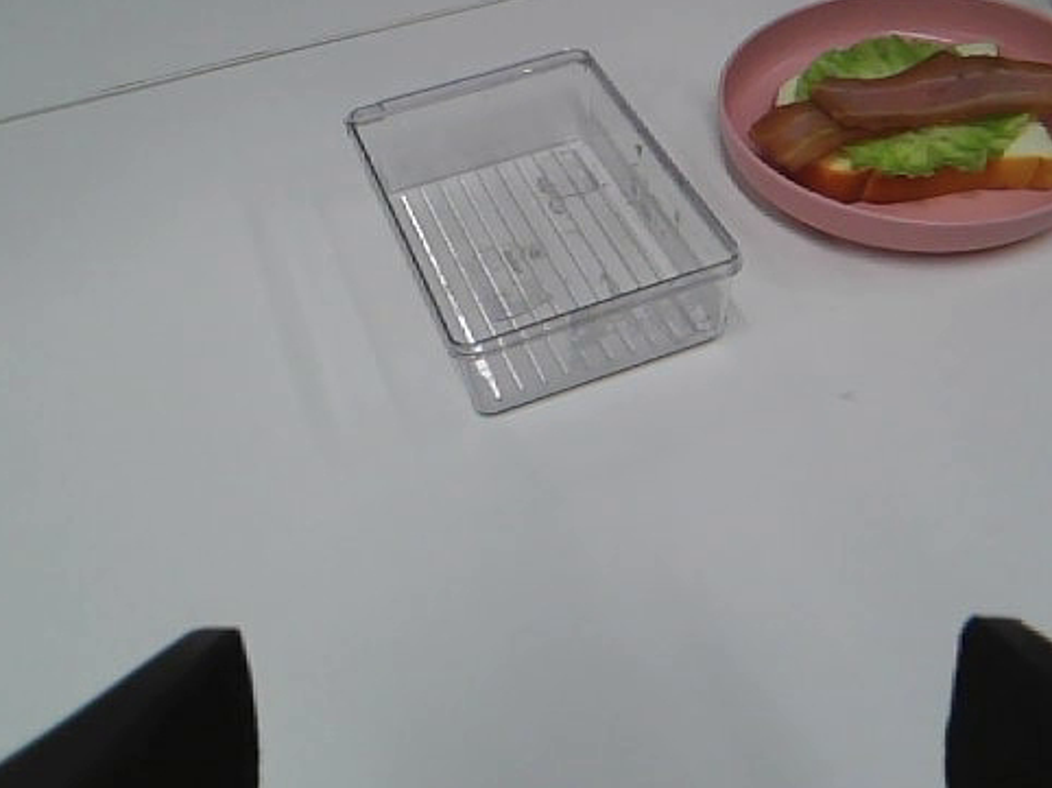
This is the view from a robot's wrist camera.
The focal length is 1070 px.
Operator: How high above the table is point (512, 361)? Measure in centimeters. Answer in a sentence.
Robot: Its height is 2.5 centimeters.
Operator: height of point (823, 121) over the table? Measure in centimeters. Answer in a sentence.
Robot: Its height is 3.4 centimeters.
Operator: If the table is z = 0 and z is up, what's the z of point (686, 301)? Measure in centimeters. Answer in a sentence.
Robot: Its height is 3.0 centimeters.
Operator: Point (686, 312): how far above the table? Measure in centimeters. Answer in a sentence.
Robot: It's 2.3 centimeters up.
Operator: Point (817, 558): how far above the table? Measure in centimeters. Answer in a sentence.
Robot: Its height is 0.0 centimeters.
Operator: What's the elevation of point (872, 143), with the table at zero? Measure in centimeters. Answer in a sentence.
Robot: Its height is 2.7 centimeters.
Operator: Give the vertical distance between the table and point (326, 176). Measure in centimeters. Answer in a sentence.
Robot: Its height is 0.0 centimeters.
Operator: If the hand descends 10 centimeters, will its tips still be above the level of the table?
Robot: Yes.
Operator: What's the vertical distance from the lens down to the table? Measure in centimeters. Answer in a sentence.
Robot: It's 35.6 centimeters up.
